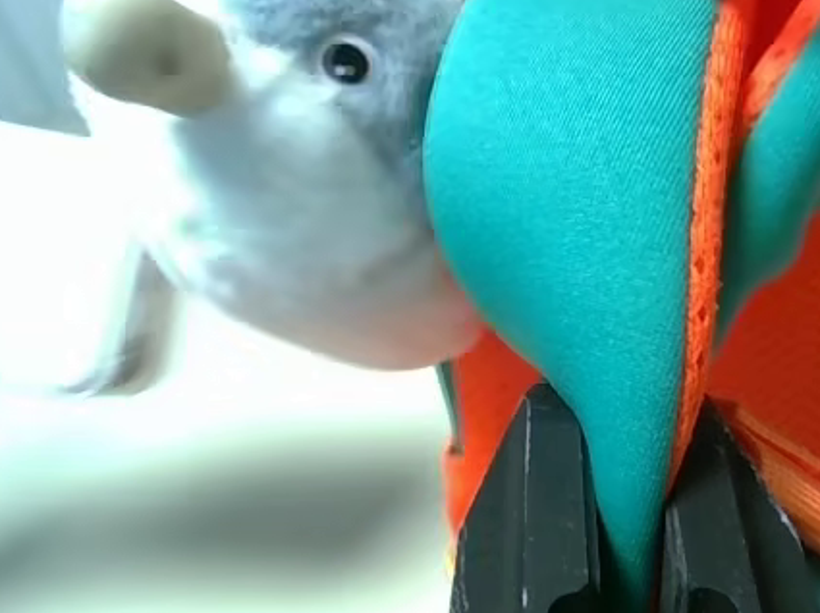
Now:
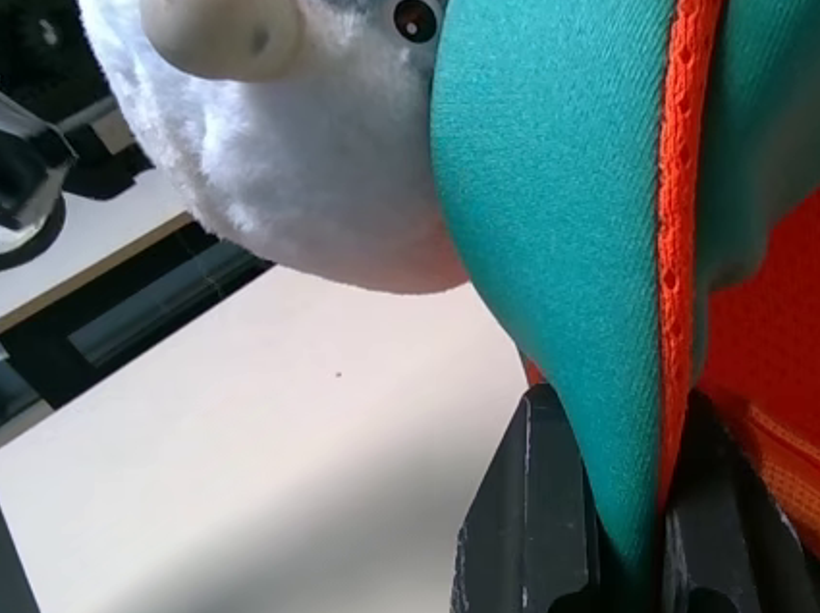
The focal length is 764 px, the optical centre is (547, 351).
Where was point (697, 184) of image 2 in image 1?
on the gripper
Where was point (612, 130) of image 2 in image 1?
moved
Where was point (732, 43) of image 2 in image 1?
moved
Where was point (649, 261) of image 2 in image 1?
moved
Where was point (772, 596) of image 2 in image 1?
on the gripper
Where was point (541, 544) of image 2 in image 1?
on the gripper
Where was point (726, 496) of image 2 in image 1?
on the gripper
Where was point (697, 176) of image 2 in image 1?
on the gripper
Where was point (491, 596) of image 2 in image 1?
on the gripper
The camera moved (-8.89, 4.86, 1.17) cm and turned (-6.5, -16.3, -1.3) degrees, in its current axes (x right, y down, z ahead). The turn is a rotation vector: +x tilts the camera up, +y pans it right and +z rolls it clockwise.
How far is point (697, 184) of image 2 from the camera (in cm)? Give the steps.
Match in image 1: it moves with the camera, so can't triangulate
Estimated depth ≈ 8.2 cm
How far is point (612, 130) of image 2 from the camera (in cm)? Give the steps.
Match in image 1: it moved, so can't triangulate
Estimated depth ≈ 8.0 cm
